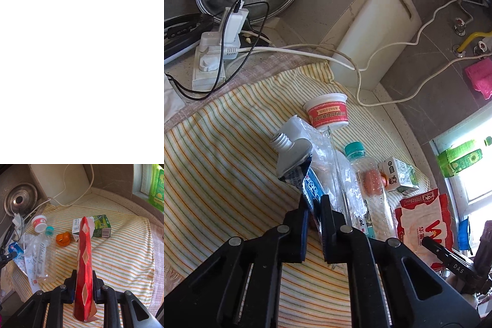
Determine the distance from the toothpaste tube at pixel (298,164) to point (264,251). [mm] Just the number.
64
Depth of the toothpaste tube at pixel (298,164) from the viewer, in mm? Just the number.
109
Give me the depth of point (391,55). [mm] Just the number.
390
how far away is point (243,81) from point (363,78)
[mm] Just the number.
365
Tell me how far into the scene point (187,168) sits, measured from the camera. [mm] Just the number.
117
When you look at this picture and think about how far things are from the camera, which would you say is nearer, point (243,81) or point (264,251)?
point (264,251)
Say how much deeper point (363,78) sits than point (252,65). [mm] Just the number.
197
